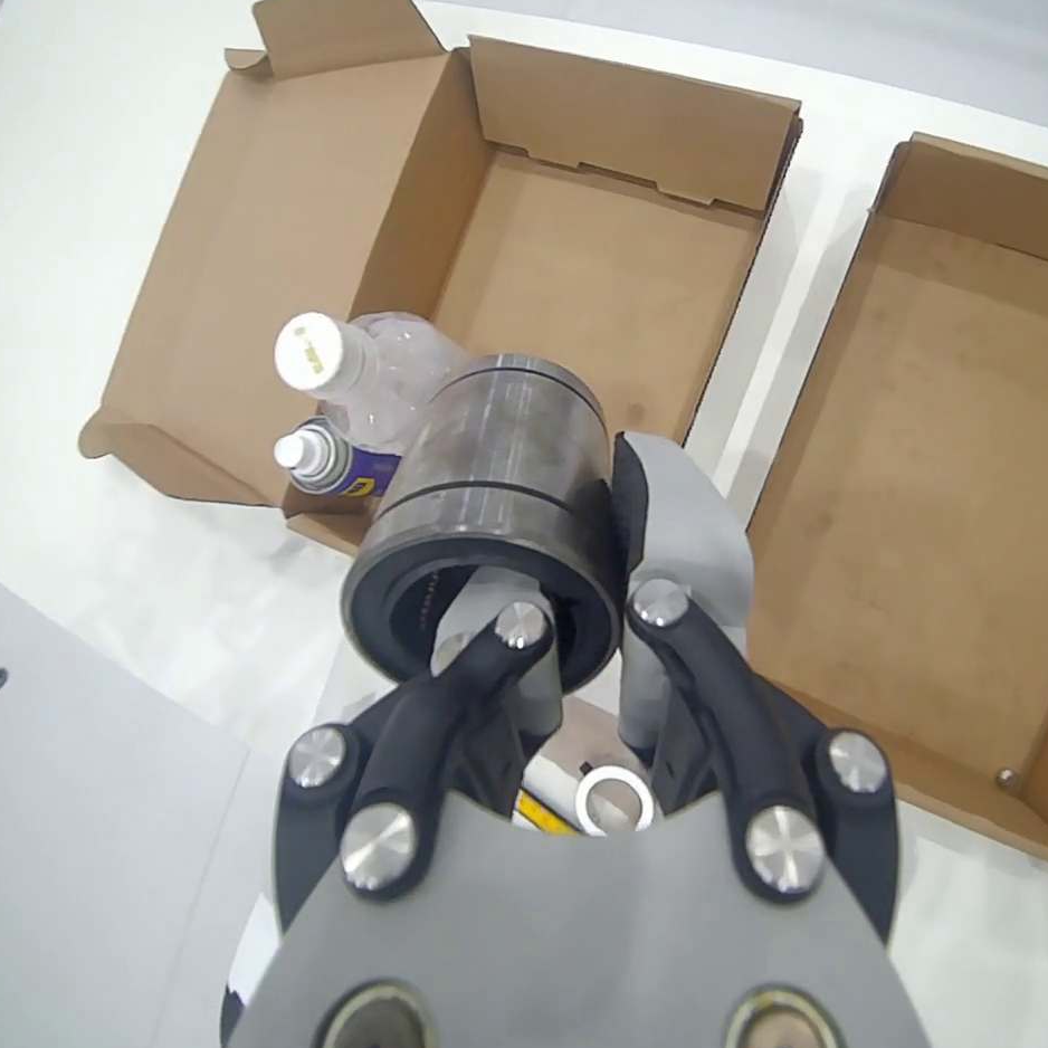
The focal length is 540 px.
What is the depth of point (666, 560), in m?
0.082
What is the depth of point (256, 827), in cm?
118.9
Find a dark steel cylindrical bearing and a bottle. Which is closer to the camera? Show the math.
Dark steel cylindrical bearing: pixel (502, 478), depth ≈ 10.3 cm
Bottle: pixel (373, 372), depth ≈ 20.9 cm
Comparison: 10.3 < 20.9
Closer: dark steel cylindrical bearing
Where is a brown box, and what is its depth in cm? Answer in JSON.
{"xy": [1028, 532], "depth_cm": 30.3}
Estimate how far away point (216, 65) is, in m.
0.439
